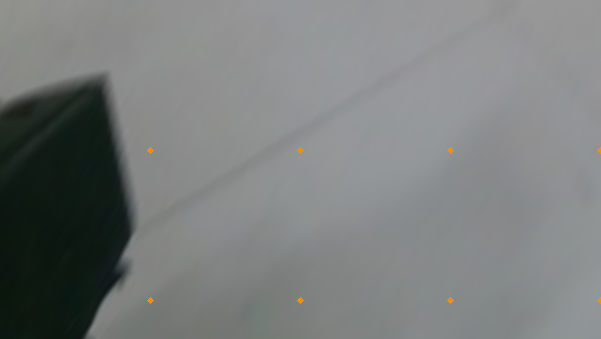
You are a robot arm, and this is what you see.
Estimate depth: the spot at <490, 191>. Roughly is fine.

Roughly 15 cm

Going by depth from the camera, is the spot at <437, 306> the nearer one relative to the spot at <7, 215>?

No

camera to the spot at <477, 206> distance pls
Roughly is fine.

Roughly 14 cm

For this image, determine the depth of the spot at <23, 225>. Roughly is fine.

Roughly 7 cm

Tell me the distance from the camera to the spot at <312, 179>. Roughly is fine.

Roughly 14 cm

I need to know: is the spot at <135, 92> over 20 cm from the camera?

No

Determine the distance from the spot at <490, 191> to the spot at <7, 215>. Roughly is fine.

Roughly 10 cm

